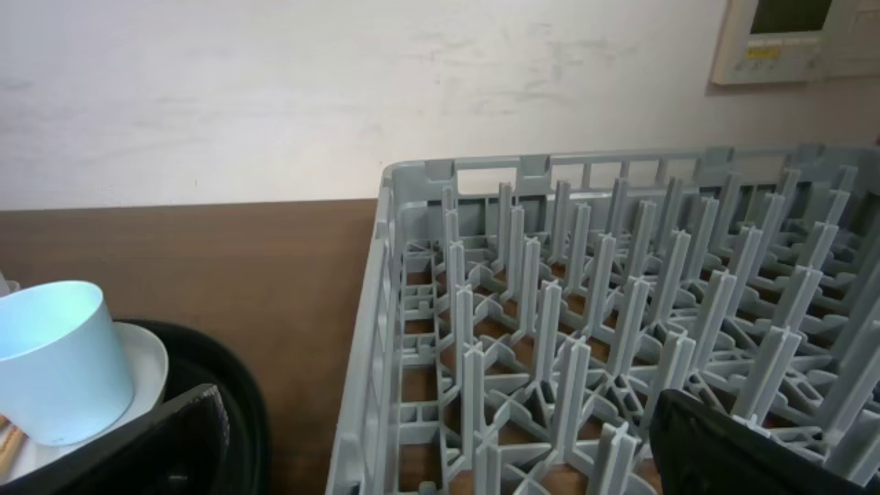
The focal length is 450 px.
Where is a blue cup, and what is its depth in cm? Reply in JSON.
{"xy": [65, 376], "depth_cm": 25.3}
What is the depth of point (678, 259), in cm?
32.3
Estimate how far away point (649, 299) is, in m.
0.384
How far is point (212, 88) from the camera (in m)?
0.564
